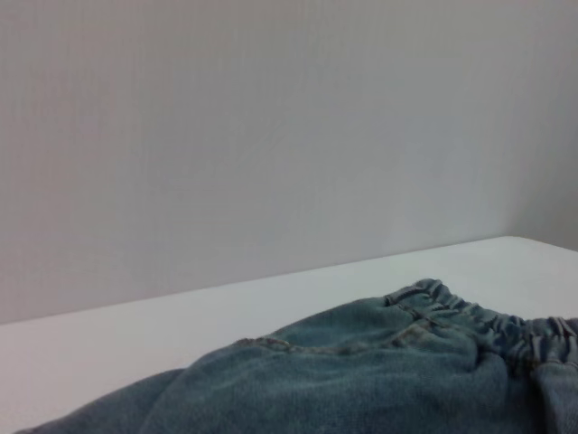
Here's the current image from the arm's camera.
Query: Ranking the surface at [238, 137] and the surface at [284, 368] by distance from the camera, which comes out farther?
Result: The surface at [238, 137].
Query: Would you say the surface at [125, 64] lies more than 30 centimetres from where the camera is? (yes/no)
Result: Yes.
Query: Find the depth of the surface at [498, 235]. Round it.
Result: About 75 centimetres.
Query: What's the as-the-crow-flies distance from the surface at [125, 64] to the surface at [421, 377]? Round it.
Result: About 27 centimetres.
